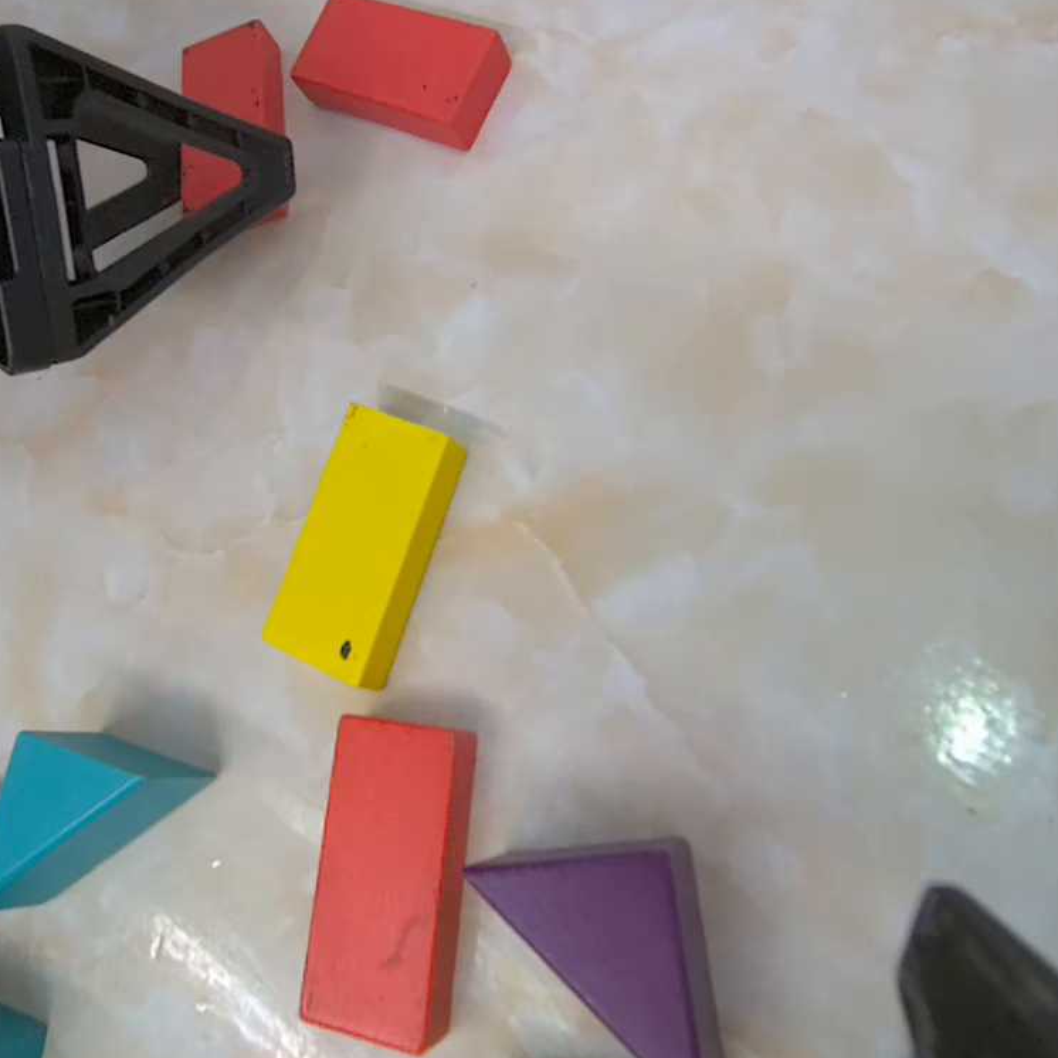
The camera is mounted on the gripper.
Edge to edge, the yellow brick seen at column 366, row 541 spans 1.3in.
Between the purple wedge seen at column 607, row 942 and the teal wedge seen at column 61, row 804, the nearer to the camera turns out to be the purple wedge.
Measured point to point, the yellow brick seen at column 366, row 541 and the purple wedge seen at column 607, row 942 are 3.8in apart.
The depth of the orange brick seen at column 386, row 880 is 8.1in.
